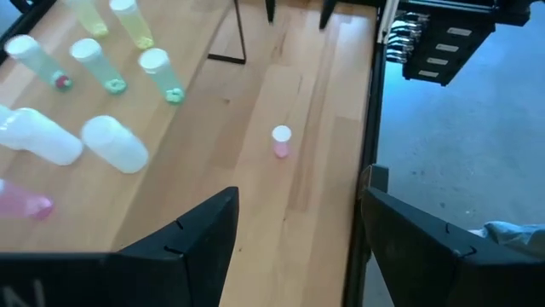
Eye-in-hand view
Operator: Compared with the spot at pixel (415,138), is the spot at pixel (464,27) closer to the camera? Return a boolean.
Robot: true
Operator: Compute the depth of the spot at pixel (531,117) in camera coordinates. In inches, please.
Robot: approximately 55.7 in
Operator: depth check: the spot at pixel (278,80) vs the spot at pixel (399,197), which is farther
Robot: the spot at pixel (399,197)
